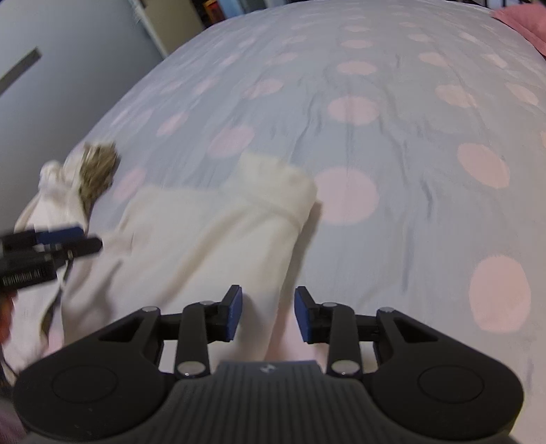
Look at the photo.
Of pixel (x=465, y=139) and pixel (x=222, y=247), the more distant from the viewpoint is pixel (x=465, y=139).
Of pixel (x=416, y=48) and the white garment seen at (x=211, y=232), the more distant from the viewpoint is pixel (x=416, y=48).
Of pixel (x=291, y=335) and pixel (x=362, y=150), the more distant from the viewpoint is pixel (x=362, y=150).
Of pixel (x=402, y=176) and pixel (x=215, y=13), the more distant from the viewpoint is pixel (x=215, y=13).
